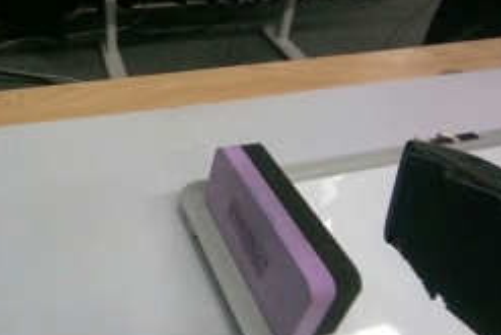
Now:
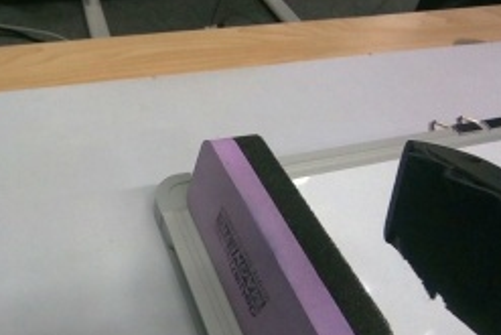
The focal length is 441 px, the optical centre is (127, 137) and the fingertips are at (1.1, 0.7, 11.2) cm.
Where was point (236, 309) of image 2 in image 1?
[246, 277]
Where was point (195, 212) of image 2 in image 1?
[212, 207]
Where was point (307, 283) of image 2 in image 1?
[296, 241]
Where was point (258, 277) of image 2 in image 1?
[261, 245]
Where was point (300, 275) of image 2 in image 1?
[291, 237]
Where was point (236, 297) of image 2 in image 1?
[246, 267]
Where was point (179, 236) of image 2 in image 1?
[200, 227]
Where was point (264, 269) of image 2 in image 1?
[265, 236]
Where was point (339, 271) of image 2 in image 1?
[321, 234]
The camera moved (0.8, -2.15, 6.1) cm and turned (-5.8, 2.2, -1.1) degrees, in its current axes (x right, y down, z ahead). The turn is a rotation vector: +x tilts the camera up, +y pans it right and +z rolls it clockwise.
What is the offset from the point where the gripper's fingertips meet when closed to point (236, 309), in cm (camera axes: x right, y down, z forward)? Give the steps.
Match in image 1: (246, 277)
Lens distortion: small
Corrected for the turn = (246, 277) rotated by (5.8, -2.2, 1.1) degrees = (223, 230)
Shift in y = 230 - 309 = -79 px
Pixels from centre = 230 - 137 = 93 px
Depth = (focal length × move down - pixels from centre × move ahead) / shift = (441 × (-2.15) - 93 × 6.1) / (-79) = (-948.15 - 567.3) / (-79) = -1515.45 / (-79) = 19.2 cm
Right of the camera = (x - centre x) × depth / focal length = (236 - 127) × 19.2 / 441 = 4.7 cm
Down from the camera = (y - centre y) × depth / focal length = (309 - 137) × 19.2 / 441 = 7.5 cm
Offset = (right, down, depth) - fingertips = (4.7, 7.5, 19.2) - (1.1, 0.7, 11.2) = (3.6, 6.8, 8.0) cm
If I closed now, would that point be between the fingertips? no
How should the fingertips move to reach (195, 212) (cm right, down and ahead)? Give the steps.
Match in image 1: (212, 207)
Lens distortion: small
Corrected for the turn = (212, 207) rotated by (5.8, -2.2, 1.1) degrees = (193, 163)
Shift in y = 163 - 212 = -49 px
Pixels from centre = 163 - 137 = 26 px
Depth = (focal length × move down - pixels from centre × move ahead) / shift = (441 × (-2.15) - 26 × 6.1) / (-49) = (-948.15 - 158.6) / (-49) = -1106.75 / (-49) = 22.6 cm
Right of the camera = (x - centre x) × depth / focal length = (195 - 127) × 22.6 / 441 = 3.5 cm
Down from the camera = (y - centre y) × depth / focal length = (212 - 137) × 22.6 / 441 = 3.8 cm
Offset = (right, down, depth) - fingertips = (3.5, 3.8, 22.6) - (1.1, 0.7, 11.2) = (2.4, 3.1, 11.4) cm
If I closed now, would that point be between the fingertips? no
